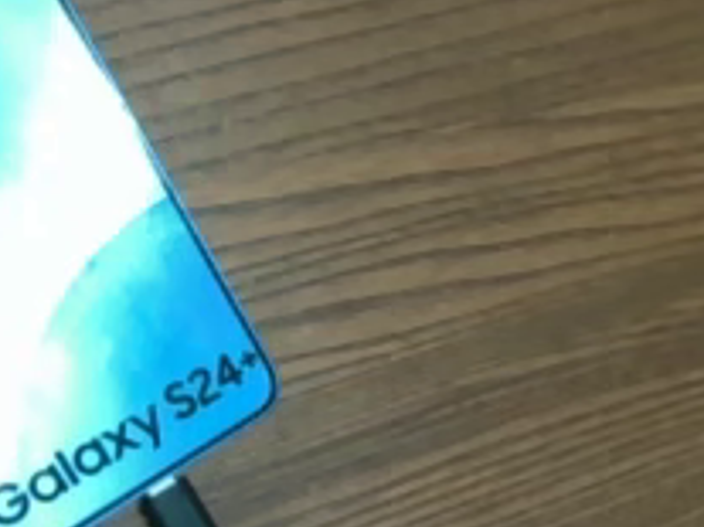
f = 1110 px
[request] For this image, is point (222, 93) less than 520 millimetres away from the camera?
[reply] yes
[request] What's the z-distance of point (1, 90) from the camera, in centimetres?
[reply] Roughly 26 centimetres from the viewpoint.
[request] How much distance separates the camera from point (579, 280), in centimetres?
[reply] About 33 centimetres.
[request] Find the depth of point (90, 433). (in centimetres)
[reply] Approximately 26 centimetres.
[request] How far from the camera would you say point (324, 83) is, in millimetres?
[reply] Approximately 305 millimetres.
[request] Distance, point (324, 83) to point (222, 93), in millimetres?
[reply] I get 28 millimetres.
